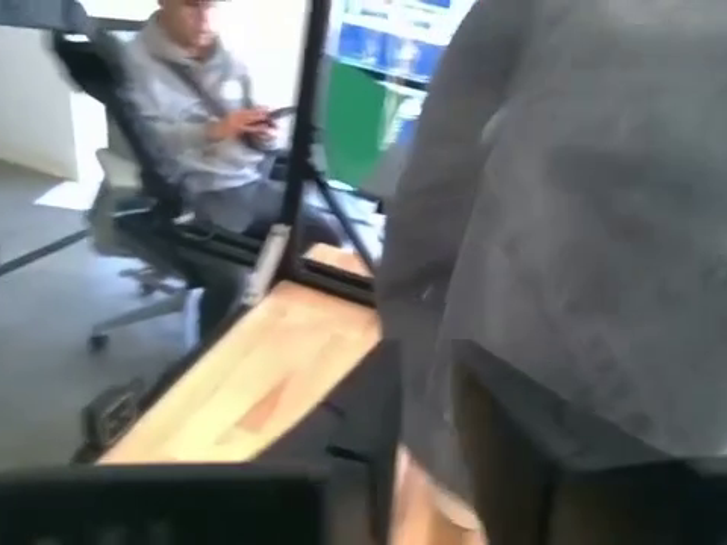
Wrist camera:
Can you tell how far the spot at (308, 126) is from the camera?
0.807 meters from the camera.

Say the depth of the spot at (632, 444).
Roughly 0.061 meters.

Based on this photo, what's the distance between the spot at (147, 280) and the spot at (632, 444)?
Straight line: 2.471 meters.

